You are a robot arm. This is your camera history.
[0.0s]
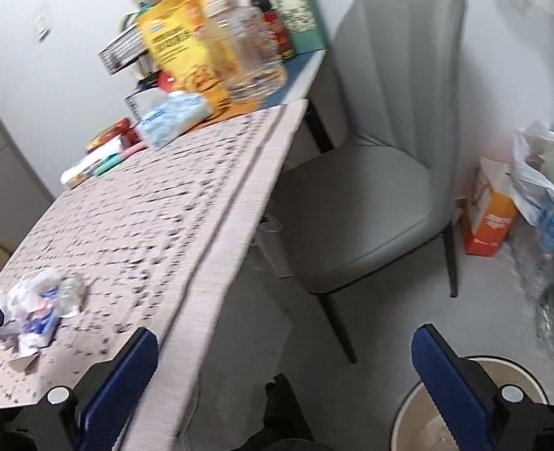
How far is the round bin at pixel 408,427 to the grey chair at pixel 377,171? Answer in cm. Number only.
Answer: 59.5
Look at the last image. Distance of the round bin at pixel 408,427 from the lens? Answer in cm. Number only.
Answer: 39.2
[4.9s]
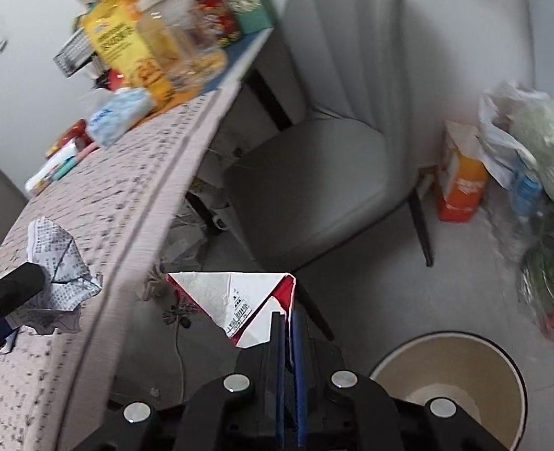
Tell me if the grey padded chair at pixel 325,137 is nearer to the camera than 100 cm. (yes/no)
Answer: yes
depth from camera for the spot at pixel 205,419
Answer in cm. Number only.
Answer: 6.1
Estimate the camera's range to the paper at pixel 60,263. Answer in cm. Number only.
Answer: 15.3
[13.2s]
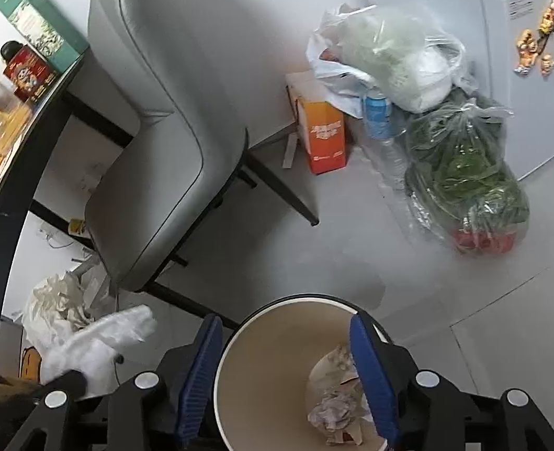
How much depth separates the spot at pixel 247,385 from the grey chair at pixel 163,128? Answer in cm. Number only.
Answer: 35.4
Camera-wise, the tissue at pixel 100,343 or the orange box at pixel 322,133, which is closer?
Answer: tissue
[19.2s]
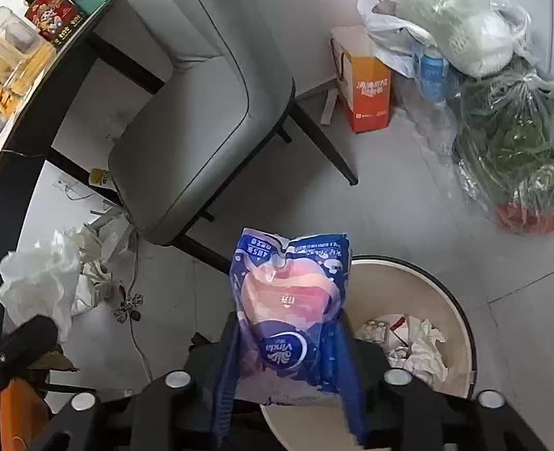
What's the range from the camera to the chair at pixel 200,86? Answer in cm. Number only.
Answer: 66.2
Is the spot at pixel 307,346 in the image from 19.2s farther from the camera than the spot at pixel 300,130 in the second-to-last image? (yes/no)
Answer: no
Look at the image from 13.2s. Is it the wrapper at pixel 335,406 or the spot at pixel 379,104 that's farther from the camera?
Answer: spot at pixel 379,104
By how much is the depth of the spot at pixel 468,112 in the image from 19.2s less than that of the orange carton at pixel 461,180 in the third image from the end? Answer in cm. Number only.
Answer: 30.3
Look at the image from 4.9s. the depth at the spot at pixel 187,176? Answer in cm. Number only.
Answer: 32.2
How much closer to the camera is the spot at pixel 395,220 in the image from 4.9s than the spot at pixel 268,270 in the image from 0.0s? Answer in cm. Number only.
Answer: 23.0
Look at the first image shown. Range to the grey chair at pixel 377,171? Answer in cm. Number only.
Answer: 78.1
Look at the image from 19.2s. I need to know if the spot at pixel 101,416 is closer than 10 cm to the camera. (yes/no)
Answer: yes
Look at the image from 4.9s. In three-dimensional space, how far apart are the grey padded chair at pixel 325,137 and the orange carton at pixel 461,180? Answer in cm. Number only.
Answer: 43.3
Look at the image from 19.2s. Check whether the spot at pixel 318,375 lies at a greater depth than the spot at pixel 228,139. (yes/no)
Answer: no
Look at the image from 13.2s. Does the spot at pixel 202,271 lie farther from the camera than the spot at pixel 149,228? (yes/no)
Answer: yes
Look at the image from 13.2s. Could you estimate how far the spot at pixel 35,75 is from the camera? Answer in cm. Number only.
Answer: 59.6
